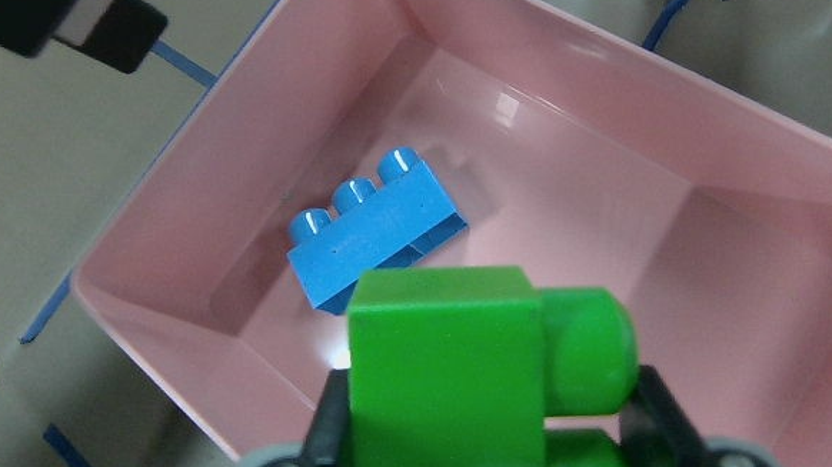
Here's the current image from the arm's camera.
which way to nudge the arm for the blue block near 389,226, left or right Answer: left
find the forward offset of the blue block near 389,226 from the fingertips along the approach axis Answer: about 20.8 centimeters
